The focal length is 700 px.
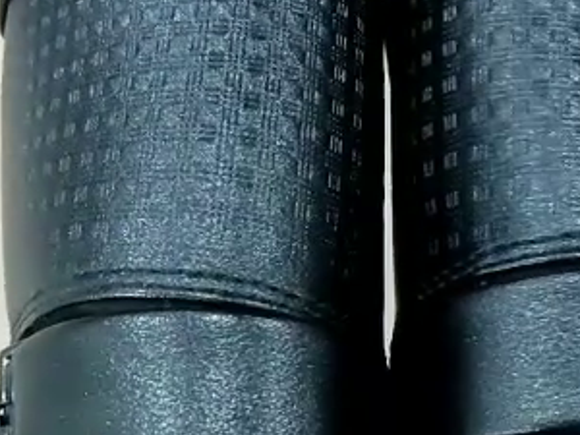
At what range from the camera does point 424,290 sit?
0.103 meters

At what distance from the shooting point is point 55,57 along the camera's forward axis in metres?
0.104

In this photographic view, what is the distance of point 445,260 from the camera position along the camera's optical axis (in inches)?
3.94

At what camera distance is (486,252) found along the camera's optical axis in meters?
0.095

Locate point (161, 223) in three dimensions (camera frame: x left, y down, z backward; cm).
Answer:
(1.8, 0.1, -9.5)

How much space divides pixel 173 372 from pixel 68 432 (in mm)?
19

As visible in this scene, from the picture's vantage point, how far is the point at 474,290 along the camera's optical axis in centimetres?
9.4

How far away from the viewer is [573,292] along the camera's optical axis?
0.086 m

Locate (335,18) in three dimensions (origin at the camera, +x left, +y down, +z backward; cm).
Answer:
(-0.6, -3.1, -10.6)

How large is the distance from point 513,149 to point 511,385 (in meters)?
0.033

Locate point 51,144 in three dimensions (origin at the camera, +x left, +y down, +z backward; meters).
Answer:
(0.037, -0.012, -0.103)

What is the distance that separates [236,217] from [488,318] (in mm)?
37

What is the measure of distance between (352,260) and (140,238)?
0.032 m

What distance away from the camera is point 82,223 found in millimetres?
99

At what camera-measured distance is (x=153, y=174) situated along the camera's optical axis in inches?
3.80

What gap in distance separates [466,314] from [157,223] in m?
0.044

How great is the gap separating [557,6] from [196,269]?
2.48 inches

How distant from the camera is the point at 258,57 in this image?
99 mm
